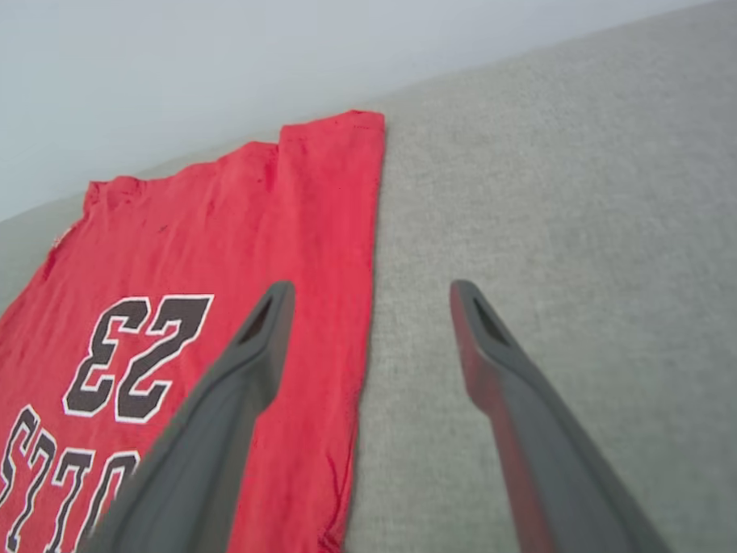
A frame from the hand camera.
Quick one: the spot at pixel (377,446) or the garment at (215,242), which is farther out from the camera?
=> garment at (215,242)
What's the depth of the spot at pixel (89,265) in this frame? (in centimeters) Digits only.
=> 33
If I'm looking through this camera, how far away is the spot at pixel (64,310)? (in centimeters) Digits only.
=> 31
